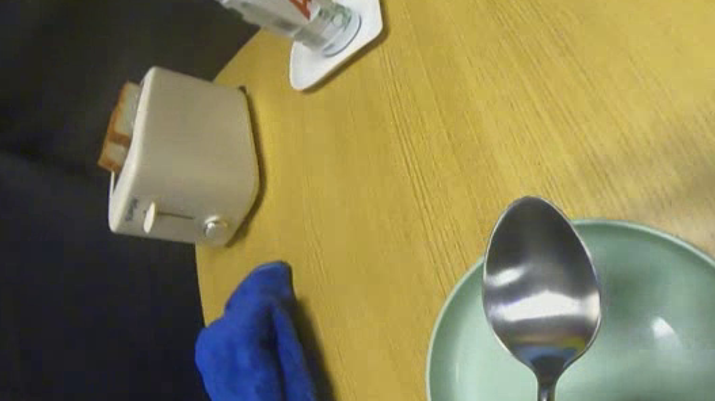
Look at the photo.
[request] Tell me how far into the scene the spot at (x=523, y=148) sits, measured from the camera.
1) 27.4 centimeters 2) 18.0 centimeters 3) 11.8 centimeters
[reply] 1)
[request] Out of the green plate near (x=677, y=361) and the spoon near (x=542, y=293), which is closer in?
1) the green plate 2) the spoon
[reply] 2)
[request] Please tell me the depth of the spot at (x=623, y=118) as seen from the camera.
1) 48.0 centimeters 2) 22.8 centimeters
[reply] 2)
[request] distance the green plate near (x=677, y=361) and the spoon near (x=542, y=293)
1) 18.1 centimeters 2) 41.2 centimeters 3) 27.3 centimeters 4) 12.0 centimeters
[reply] 4)
